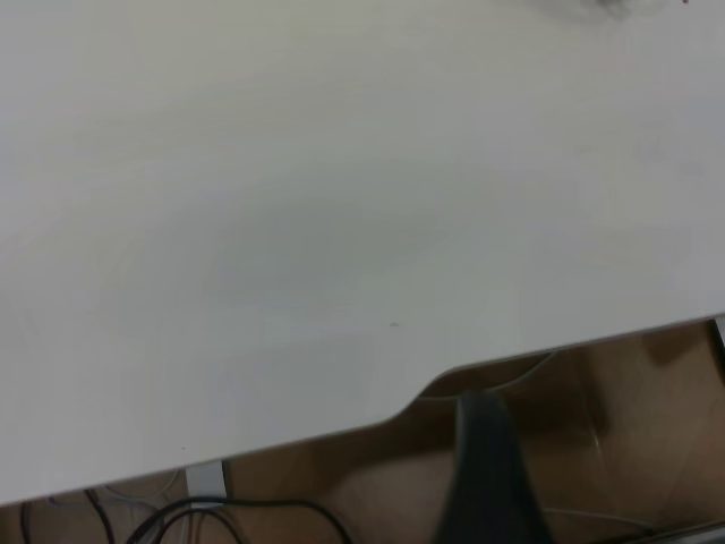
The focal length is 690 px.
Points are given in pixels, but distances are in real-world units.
Q1. Work out how far the spot at [165, 367] is from the spot at [161, 347]. Use a full sentence.
A1. The spot at [165, 367] and the spot at [161, 347] sit about 1.4 cm from each other.

Q2. What's the camera depth reading for the spot at [449, 370]? Use a full sentence.
A2. The spot at [449, 370] sits 46.4 cm from the camera.

Q3. How far is the spot at [158, 394] from me, looking through this camera? Use a full sentence.
A3. The spot at [158, 394] appears at a camera distance of 45.9 cm.

Q4. please estimate depth for the spot at [256, 246]
Use a full sentence.
A4. The camera's distance to the spot at [256, 246] comes out to 49.1 cm.

